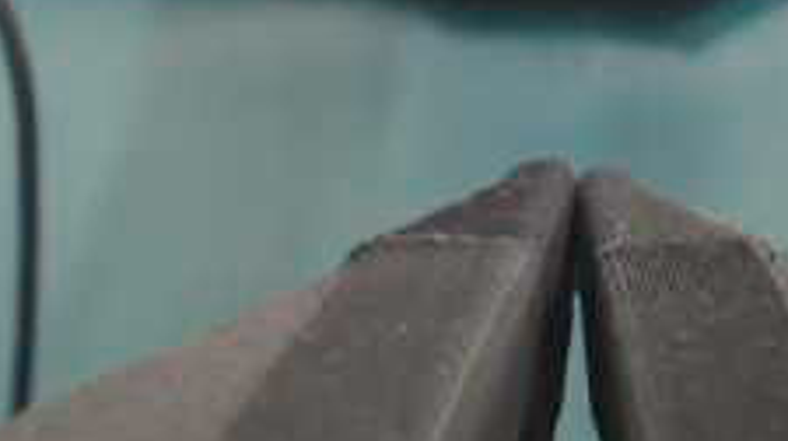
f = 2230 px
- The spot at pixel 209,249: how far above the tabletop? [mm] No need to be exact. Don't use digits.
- zero millimetres
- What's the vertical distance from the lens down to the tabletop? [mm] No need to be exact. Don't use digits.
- three hundred ninety-two millimetres
